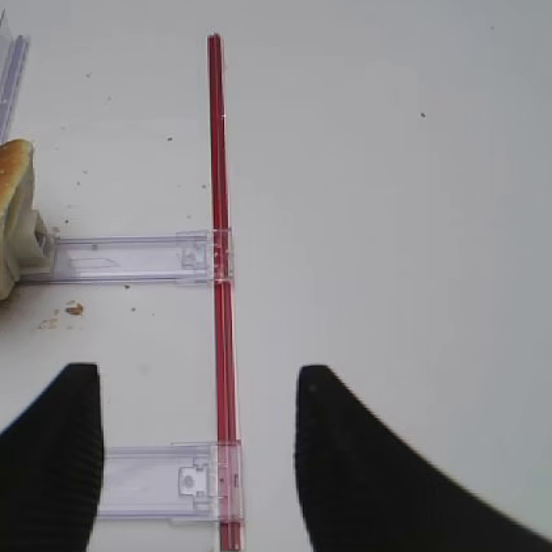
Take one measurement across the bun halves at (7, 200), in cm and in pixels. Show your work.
Physical size ≈ 8.2 cm
Edges: (7, 142), (7, 295)
Apparent size = 295 - 142 = 153 px
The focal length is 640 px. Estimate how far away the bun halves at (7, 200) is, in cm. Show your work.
Depth = focal length * physical size / apparent size = 640 * 8.2 / 153 = 34.3 cm
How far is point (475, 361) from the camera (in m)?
0.343
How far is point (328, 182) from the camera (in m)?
0.420
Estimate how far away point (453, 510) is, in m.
0.072
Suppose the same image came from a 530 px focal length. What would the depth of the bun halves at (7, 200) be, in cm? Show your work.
Depth = focal length * physical size / apparent size = 530 * 8.2 / 153 = 28.4 cm
